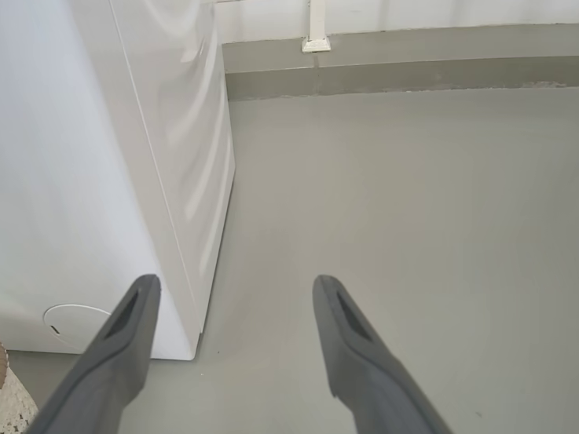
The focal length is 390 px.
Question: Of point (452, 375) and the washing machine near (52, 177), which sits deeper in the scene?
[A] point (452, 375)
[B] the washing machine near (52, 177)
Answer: [A]

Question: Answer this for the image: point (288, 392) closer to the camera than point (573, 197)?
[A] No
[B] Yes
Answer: [B]

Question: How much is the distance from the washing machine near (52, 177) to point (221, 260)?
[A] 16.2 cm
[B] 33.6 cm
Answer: [B]

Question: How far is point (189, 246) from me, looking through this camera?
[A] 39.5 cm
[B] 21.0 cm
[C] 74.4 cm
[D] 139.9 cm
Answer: [A]

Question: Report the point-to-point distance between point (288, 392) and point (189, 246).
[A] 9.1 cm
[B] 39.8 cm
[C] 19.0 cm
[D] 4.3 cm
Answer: [C]

